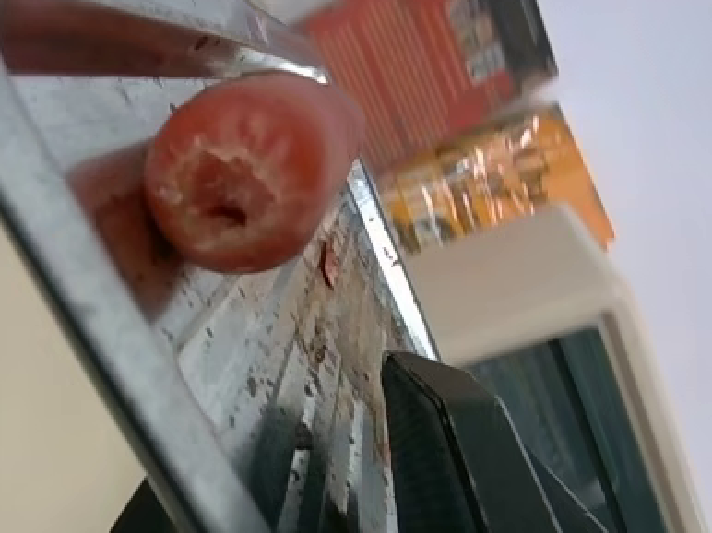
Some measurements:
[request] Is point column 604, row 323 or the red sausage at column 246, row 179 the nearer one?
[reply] The red sausage at column 246, row 179.
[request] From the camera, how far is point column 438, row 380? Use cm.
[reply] 8.4 centimetres.
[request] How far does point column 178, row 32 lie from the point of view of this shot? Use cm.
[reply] 8.7 centimetres.
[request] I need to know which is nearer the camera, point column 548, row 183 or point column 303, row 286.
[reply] Point column 303, row 286.
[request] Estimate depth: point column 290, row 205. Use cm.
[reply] 6.7 centimetres.
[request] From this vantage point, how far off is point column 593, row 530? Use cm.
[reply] 6.6 centimetres.
